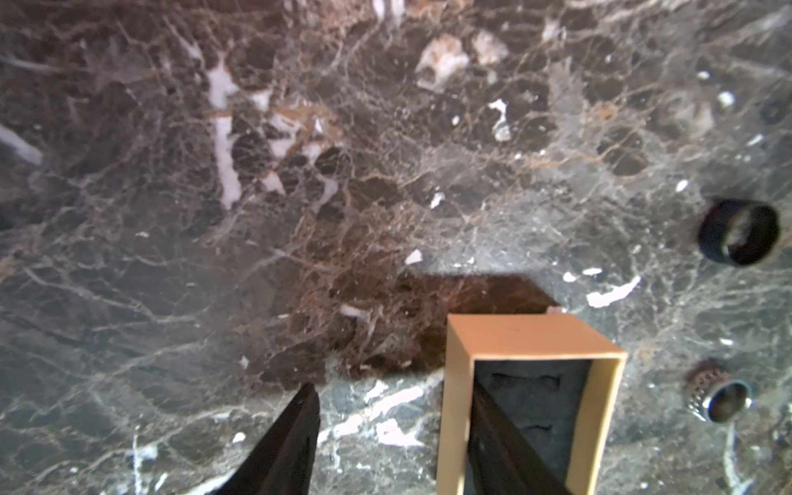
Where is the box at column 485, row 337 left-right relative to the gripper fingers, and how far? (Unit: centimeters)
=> right 3.1 centimeters
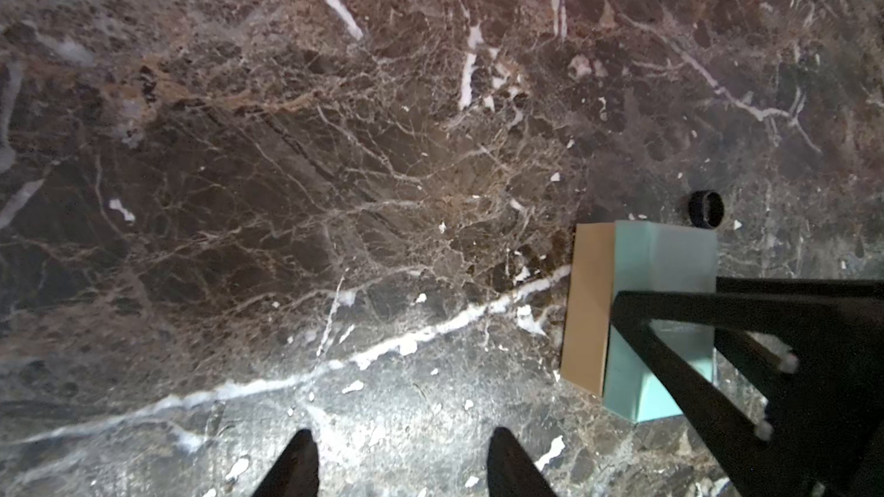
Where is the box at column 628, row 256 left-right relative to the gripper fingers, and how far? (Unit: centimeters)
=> right 10.3 centimeters
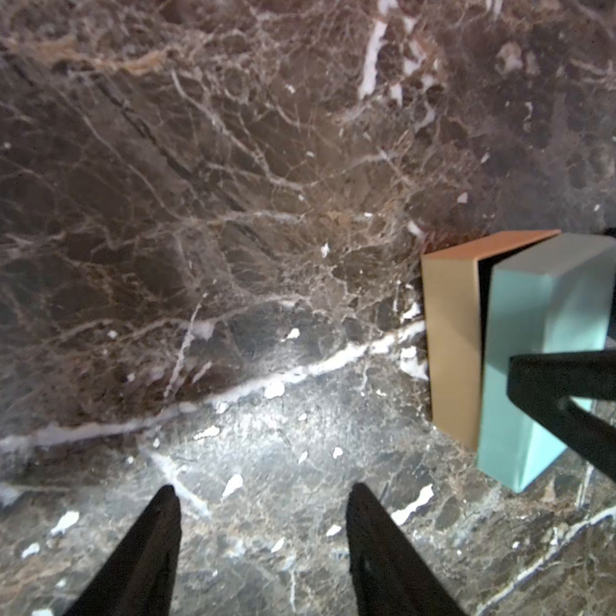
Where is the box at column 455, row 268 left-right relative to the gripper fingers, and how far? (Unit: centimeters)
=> right 7.4 centimeters
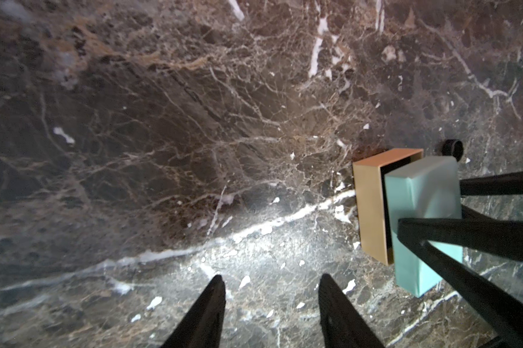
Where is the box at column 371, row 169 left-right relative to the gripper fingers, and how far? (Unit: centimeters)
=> right 7.4 centimeters
